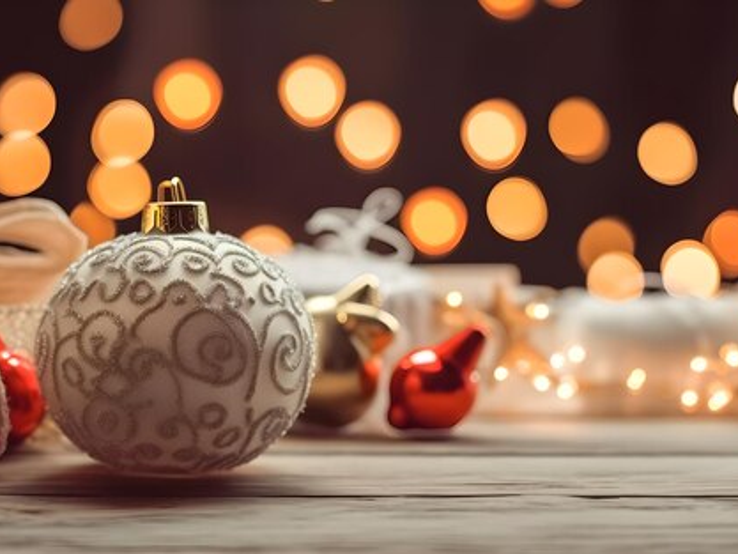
- What distance is the gold ornament cap at (174, 211) from the camera at, in cm?
- 55.2cm
- what is distance of the white christmas ornament at (176, 346) to the camera
(in cm)
- 52.0cm
- which one closer to camera, the surface at (183, 393) or the gold ornament at (347, 351)?
- the surface at (183, 393)
- what depth is the surface at (146, 349) at
(in cm)
- 52.1cm
- How far away does the surface at (600, 406) sit from the point where this was shot, in cm?
- 72.9cm
- What's the distance from my viewpoint to the surface at (680, 363), in cm?
- 72.2cm
